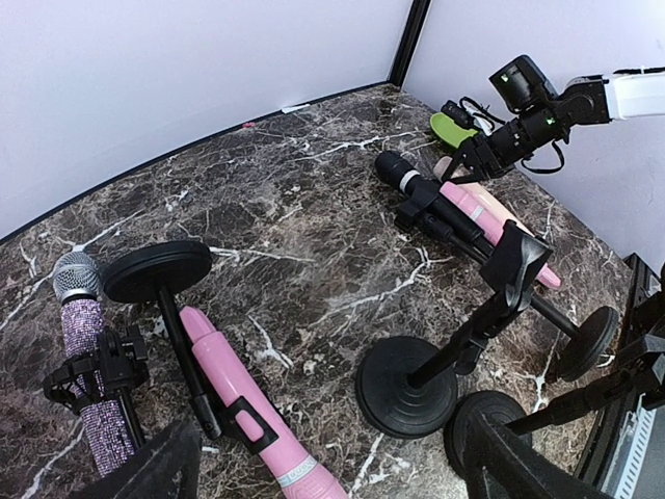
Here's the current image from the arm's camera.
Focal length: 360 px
1. What depth does the camera see pixel <343, 314> at, in cm?
38.9 cm
2. From this vantage point, how far off is pixel <149, 411>, in cm?
28.6 cm
3. How far away from the viewer does pixel <478, 463> sit, in cm?
8.0 cm
4. Find the depth of pixel <619, 191>. In cm, please.
56.9 cm
5. Let me know the depth of pixel <76, 245>. In cm, please.
37.6 cm
6. Is pixel <343, 259> less than 90 cm from the camera? (Y/N)
Y
7. What's the z-distance of pixel <398, 127> from the camera, in cm?
66.1 cm
